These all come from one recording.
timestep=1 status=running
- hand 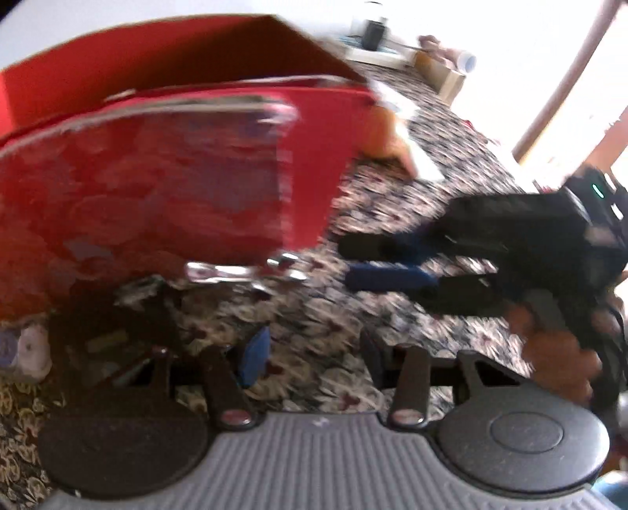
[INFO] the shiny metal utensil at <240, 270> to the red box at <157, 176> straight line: 88 mm
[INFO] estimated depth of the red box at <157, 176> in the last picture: 110 mm
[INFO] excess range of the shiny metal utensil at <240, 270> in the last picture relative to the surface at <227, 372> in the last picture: 106 mm
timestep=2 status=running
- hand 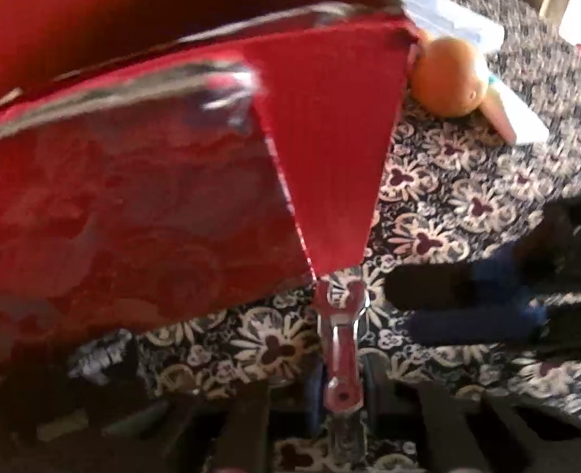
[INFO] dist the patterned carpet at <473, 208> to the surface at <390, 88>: 134 mm
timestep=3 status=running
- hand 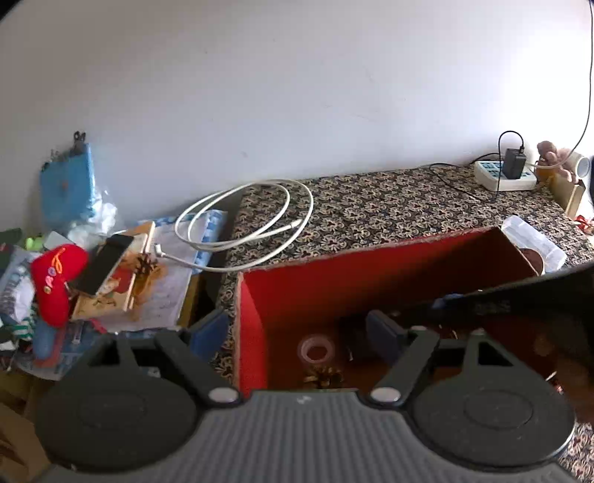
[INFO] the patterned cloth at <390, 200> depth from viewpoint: 517 mm
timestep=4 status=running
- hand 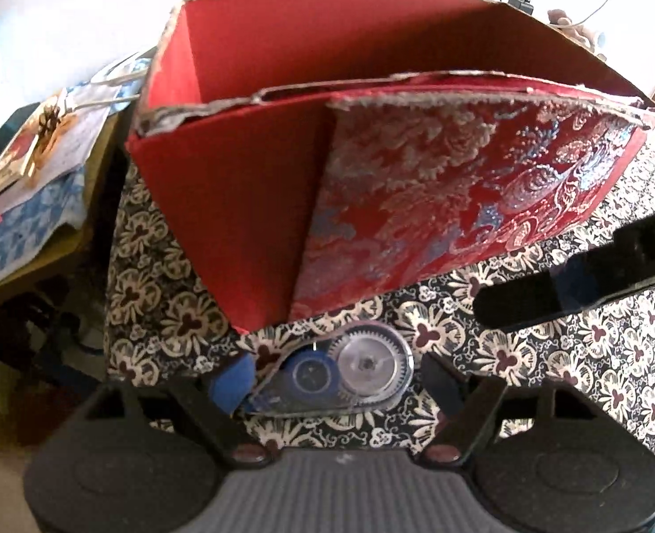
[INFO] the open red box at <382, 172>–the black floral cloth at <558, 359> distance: 163 mm
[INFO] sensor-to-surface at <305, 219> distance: 109 mm
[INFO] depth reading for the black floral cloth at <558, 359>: 160 mm
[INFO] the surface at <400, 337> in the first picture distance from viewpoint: 201 mm
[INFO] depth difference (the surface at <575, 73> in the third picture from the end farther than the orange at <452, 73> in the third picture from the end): 100 mm
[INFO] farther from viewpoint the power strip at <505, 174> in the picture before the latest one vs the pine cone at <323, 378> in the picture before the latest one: the power strip
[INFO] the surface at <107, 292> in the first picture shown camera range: 142 mm
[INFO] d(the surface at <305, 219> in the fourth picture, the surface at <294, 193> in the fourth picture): 14 mm
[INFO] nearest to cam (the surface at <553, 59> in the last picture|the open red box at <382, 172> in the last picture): the open red box at <382, 172> in the last picture
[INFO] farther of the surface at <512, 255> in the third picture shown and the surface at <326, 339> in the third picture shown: the surface at <326, 339> in the third picture shown
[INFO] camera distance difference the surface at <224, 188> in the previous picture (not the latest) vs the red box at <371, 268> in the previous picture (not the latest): 355 mm
